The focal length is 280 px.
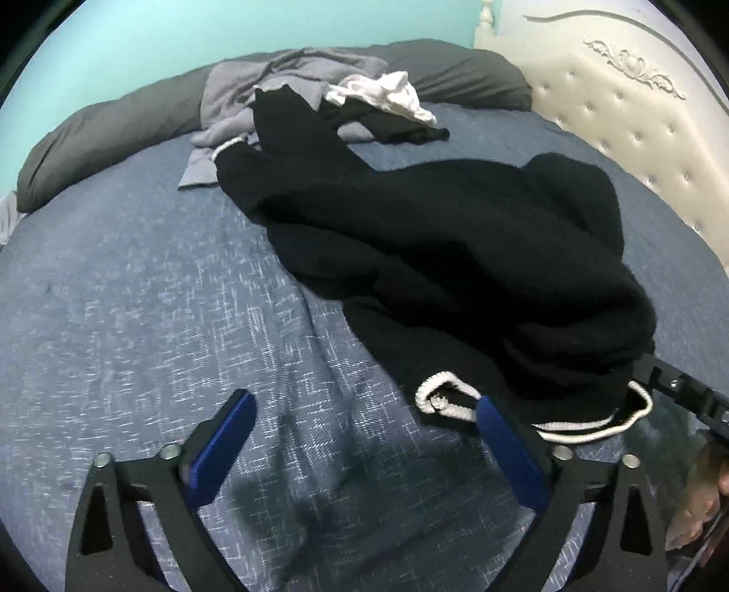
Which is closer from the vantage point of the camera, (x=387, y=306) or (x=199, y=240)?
(x=387, y=306)

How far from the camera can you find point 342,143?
1.063 feet

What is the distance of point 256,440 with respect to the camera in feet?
0.46

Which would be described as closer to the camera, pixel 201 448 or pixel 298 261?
pixel 201 448

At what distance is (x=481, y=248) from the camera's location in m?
0.12

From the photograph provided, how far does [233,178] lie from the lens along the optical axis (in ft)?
0.94

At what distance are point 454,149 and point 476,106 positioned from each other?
0.48 metres

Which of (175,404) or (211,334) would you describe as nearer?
(175,404)

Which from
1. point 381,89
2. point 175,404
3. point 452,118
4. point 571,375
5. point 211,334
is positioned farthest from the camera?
point 452,118

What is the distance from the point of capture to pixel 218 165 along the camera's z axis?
0.31 m

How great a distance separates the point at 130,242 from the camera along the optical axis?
231mm

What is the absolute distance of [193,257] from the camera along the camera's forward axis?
0.22 m

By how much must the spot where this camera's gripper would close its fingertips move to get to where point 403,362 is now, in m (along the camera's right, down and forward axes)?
(0.020, -0.006, 0.023)

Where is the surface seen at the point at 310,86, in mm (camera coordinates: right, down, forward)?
(-96, -369, 350)

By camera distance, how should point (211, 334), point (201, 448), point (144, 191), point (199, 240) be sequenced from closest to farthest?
point (201, 448) < point (211, 334) < point (199, 240) < point (144, 191)

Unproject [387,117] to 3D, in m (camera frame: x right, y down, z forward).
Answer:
(0.034, -0.343, 0.418)

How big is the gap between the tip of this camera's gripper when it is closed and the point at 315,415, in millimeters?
45

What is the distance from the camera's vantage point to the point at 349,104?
0.39 meters

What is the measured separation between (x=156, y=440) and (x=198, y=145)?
488mm

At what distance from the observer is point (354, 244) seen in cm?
17.5

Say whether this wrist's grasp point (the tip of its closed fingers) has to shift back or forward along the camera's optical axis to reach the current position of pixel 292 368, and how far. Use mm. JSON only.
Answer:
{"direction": "forward", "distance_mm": 36}

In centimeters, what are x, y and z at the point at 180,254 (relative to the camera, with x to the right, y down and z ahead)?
(-17.8, -5.2, 22.0)

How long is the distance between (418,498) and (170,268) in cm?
26.2

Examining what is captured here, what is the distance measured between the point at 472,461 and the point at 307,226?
195 millimetres

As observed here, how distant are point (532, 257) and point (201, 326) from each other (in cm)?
21.0

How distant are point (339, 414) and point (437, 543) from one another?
0.10m

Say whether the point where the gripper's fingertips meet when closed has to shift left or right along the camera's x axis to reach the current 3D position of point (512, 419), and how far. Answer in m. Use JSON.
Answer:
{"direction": "right", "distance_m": 0.051}
